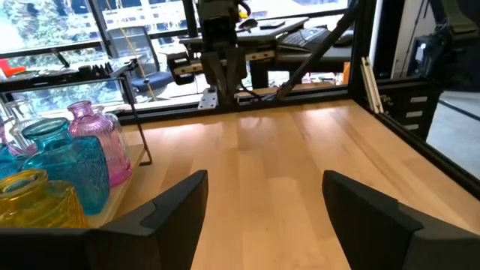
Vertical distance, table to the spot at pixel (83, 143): 138 millimeters.
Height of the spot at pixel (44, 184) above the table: 135 millimeters.
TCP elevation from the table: 207 millimeters.
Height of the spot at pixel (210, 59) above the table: 194 millimeters.
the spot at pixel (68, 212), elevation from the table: 100 millimeters.
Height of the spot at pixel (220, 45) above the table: 208 millimeters.
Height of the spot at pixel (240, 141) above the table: 0 millimeters.
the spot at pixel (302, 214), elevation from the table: 0 millimeters.
